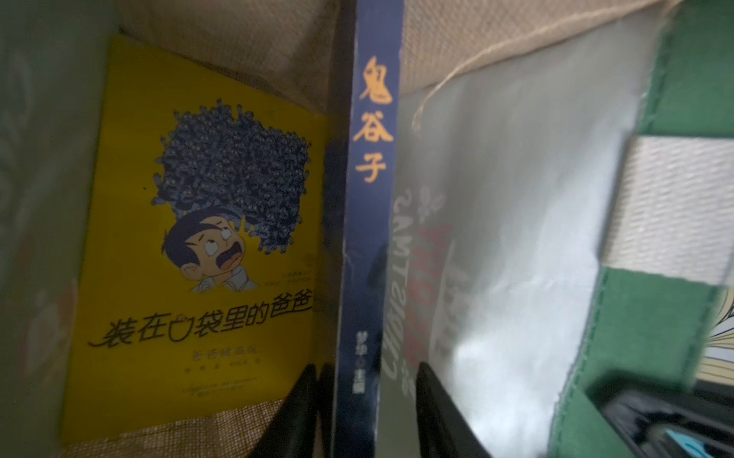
Prompt: Give the horizontal offset in the image from the fingertips to the yellow book at pixel (x=177, y=258).
A. 117 mm right B. 117 mm left
Response: B. 117 mm left

Prompt: How deep is the yellow book at pixel (x=177, y=258) relative to the fingertips, in the gripper's pointing direction?
A. 72 mm B. 143 mm
Response: A. 72 mm

Prompt: Looking at this frame, how far are the fingertips from the navy book at pixel (x=369, y=199)?
A. 120 mm B. 416 mm C. 64 mm D. 223 mm
Response: C. 64 mm

